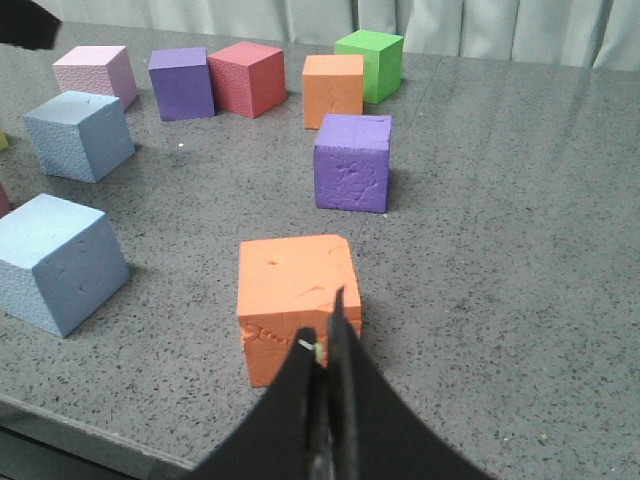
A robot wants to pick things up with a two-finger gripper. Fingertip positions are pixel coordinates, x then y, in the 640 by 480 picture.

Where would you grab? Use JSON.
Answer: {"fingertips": [[307, 160], [401, 165]]}

